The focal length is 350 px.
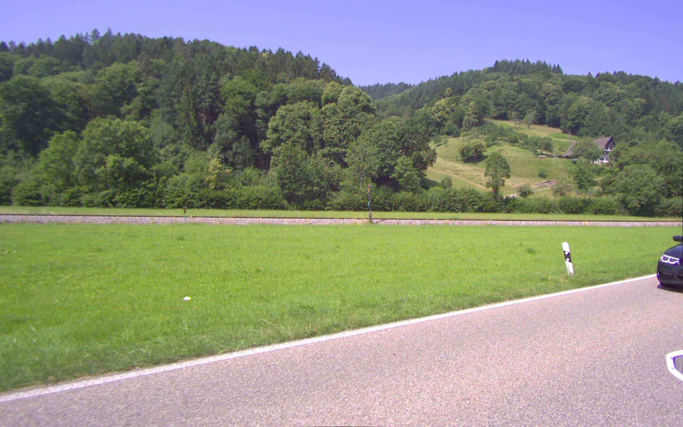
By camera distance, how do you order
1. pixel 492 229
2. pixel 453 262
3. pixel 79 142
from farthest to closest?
pixel 79 142
pixel 492 229
pixel 453 262

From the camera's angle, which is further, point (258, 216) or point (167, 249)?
point (258, 216)

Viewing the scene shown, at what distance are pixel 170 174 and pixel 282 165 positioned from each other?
22.8 m

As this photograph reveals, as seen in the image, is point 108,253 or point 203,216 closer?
point 108,253

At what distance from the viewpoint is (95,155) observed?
213 feet

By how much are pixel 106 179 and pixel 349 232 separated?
6412 cm

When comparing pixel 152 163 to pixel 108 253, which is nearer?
pixel 108 253

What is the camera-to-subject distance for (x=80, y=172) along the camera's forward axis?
6980 centimetres

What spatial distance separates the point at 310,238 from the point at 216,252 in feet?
25.7

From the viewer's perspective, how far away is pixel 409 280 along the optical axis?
33.8 feet

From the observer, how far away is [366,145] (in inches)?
3095

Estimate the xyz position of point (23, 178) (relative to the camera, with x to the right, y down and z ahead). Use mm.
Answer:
(-63509, -7200, 69304)

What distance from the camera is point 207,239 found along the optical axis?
20.5 metres

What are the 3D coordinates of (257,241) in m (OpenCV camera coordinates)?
(-4.93, 1.38, 19.89)

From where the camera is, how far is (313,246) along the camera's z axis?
1903cm

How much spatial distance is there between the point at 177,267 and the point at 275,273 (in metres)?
3.34

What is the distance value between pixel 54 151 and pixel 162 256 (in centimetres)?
7733

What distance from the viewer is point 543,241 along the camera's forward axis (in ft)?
79.3

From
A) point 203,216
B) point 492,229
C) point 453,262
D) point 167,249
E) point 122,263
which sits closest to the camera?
point 122,263

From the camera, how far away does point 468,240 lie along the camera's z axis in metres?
23.7

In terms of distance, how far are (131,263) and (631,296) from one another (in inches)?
554

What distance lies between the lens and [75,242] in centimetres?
1773

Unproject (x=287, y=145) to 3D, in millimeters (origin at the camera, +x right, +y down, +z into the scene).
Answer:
(-12210, -14644, 75561)
